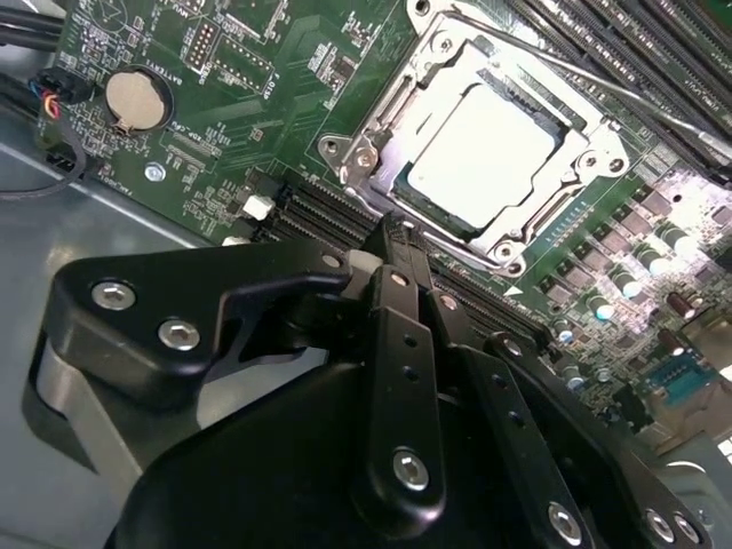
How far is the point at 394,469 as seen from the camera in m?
0.06

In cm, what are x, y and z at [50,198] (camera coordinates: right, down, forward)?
(-11.2, -2.7, 16.1)

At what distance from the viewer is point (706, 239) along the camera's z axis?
0.620ft

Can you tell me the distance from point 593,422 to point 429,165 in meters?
0.10

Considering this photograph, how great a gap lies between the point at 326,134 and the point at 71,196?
9.8 cm

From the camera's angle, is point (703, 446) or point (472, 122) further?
point (703, 446)

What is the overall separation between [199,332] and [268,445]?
0.02 m

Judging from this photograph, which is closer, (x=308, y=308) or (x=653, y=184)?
(x=308, y=308)

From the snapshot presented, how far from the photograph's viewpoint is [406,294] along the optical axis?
11.5 cm

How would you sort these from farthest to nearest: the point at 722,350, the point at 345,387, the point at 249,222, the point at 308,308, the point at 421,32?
the point at 722,350 → the point at 249,222 → the point at 421,32 → the point at 308,308 → the point at 345,387

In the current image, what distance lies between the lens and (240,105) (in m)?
0.16

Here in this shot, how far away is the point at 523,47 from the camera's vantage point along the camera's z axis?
15.0cm

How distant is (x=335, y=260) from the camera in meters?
0.11

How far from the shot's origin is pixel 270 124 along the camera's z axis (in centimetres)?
16.7

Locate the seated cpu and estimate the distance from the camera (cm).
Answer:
(487, 153), 16.4 cm

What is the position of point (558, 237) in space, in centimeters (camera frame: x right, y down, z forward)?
(8.1, -1.5, 18.9)

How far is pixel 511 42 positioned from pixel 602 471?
0.13 meters

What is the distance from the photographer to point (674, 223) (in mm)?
185
